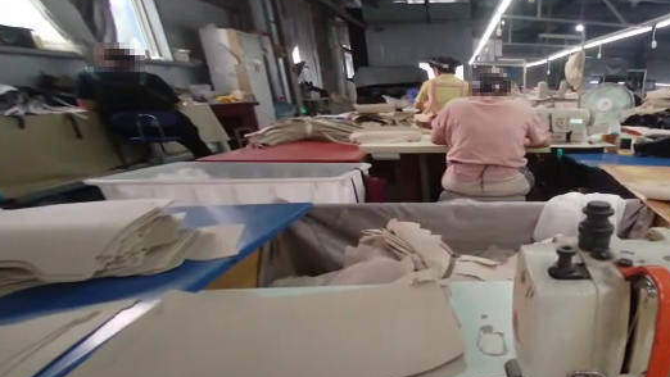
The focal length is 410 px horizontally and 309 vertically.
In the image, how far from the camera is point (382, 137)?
2042mm

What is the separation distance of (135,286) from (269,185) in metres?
0.803

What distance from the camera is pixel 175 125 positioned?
12.797ft

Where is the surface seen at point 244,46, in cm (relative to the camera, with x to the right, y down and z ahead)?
(-99.9, -242.0, 657.2)

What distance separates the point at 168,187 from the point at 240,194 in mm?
223

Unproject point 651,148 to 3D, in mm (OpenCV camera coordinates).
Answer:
(1409, -280, 1598)

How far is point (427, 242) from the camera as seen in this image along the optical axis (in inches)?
27.99

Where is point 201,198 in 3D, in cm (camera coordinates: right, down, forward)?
(-35.0, 4.5, 151.2)

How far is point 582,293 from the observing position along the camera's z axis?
0.163 metres

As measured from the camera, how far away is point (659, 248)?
18.3 cm

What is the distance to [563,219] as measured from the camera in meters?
0.928

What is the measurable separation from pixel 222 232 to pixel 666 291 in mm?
774

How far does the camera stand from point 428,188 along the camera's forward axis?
220.1 cm

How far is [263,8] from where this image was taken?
6791 millimetres

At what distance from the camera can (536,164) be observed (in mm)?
1894
